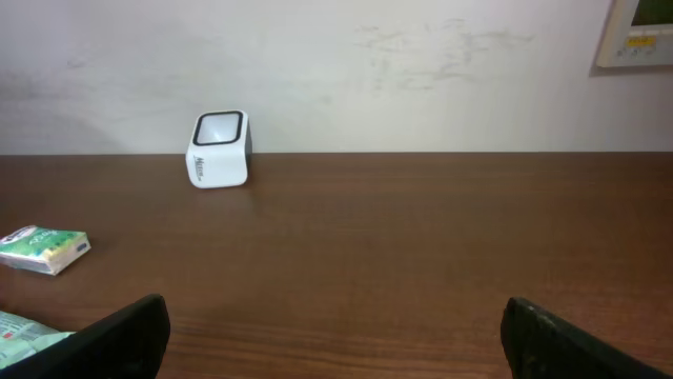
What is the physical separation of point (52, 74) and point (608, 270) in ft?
2.941

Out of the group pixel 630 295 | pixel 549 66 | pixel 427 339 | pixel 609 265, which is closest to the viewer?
pixel 427 339

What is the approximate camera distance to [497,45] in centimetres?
51.6

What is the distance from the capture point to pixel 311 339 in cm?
28.7

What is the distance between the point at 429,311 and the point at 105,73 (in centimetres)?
66.6

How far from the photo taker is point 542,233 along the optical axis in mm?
395

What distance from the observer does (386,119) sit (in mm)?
594

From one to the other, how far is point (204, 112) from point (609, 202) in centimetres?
64.8

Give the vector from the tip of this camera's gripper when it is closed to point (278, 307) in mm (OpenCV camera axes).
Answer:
(-51, 77, 224)

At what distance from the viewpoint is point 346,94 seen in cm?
58.1

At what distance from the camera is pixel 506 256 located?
14.32 inches

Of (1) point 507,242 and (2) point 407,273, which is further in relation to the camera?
(1) point 507,242

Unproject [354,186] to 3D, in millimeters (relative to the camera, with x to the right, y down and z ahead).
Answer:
(33, -2, 519)

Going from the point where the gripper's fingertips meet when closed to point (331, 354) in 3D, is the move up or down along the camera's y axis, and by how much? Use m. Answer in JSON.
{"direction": "down", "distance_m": 0.099}

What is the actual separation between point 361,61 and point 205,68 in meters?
0.268

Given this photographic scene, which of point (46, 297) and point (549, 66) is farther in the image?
point (549, 66)

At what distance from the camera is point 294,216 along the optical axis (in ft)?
1.498

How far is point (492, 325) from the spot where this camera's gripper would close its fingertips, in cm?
25.1

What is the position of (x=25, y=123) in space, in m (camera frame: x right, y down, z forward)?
(-0.624, -0.131, 0.685)

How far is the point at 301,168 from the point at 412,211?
0.215 metres

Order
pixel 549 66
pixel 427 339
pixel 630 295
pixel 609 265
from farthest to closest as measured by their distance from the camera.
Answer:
pixel 549 66 > pixel 609 265 > pixel 630 295 > pixel 427 339

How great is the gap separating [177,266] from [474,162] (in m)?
0.469

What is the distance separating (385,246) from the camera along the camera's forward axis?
0.390 meters

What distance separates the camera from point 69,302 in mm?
339

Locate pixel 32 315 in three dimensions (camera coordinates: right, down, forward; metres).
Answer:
(-0.292, 0.123, 0.327)

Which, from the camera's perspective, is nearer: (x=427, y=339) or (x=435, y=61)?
(x=427, y=339)

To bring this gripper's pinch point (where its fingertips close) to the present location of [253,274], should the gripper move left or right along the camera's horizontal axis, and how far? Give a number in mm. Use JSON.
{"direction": "left", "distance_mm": 84}
